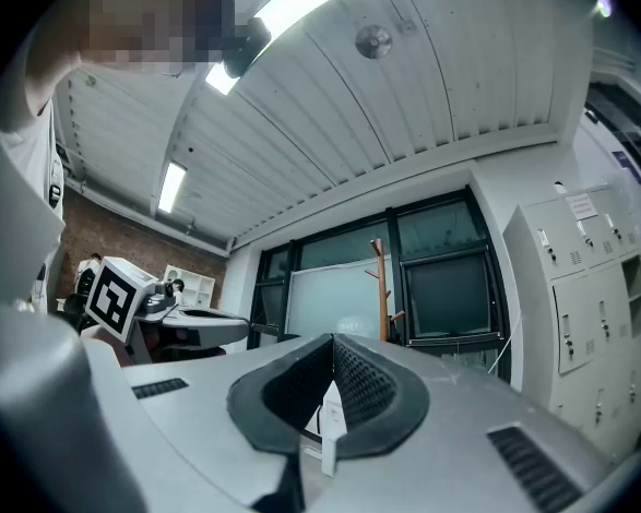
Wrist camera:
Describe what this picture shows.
A wide-angle view of a room with a pale gripper-like device in the foreground, dark-framed windows, a wooden coat rack, light lockers, a brick wall and a white ceiling with bright lights.

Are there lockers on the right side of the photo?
Yes, there are.

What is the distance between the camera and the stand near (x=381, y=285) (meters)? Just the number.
0.75

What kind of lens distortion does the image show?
Wide-angle, fisheye-like distortion

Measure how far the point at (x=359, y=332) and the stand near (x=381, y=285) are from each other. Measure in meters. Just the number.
0.52

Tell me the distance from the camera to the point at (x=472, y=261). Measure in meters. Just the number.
1.22

